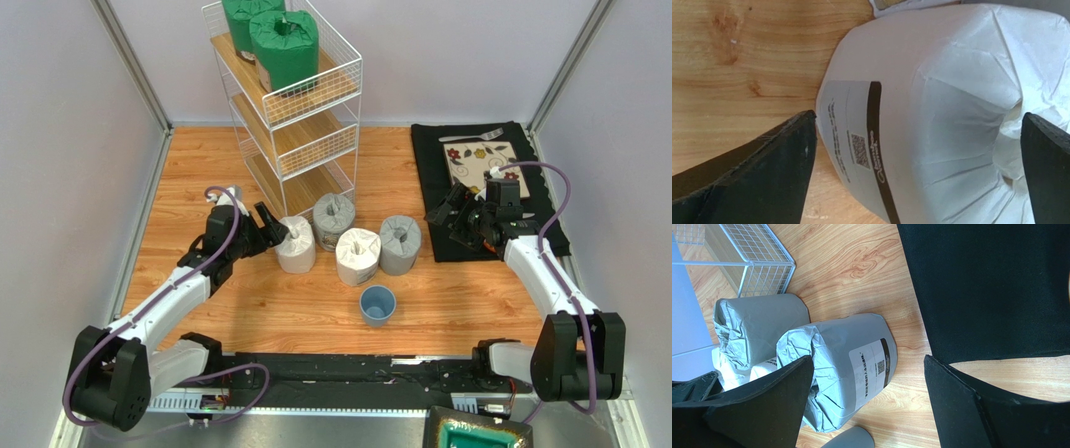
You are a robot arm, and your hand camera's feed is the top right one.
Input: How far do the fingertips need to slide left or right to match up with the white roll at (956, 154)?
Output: 1.3 centimeters to the right.
